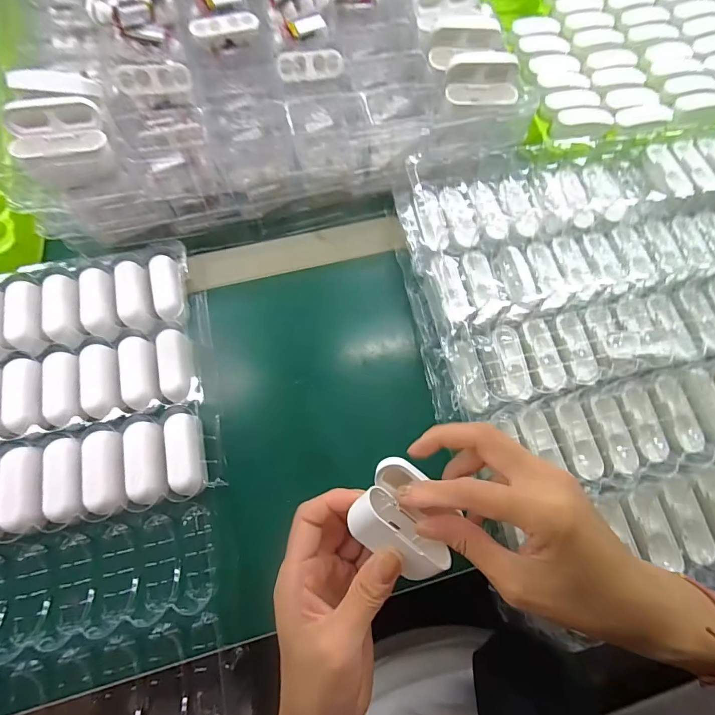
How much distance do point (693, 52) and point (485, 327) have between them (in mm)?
467

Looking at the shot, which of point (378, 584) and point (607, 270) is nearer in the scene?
point (378, 584)

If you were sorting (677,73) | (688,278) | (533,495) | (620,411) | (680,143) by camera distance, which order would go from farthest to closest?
(677,73), (680,143), (688,278), (620,411), (533,495)

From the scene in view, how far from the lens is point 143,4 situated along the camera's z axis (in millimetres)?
345

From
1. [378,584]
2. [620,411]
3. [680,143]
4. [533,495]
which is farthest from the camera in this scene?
[680,143]

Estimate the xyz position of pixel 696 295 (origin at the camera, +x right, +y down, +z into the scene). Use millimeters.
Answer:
(313, -58, 363)

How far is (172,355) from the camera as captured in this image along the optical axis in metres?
0.334

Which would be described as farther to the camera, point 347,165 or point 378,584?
point 347,165

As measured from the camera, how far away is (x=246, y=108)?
1.269 feet

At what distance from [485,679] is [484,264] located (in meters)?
0.334

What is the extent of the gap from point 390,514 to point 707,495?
263mm

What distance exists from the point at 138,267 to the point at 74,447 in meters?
0.161

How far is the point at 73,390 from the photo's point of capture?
0.323m

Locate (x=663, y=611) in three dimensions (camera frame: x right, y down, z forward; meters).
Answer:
(0.152, 0.127, 0.196)

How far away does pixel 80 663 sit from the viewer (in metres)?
0.278

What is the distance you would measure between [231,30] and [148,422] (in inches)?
14.42

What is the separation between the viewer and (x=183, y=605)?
292mm

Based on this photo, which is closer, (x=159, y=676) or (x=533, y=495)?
(x=533, y=495)

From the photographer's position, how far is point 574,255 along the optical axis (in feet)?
1.218

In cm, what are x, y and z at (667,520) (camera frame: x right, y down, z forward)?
(24.3, 12.8, 30.7)

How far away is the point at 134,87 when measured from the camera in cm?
35.2

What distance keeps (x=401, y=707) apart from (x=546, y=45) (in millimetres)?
700

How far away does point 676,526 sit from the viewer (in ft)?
1.003
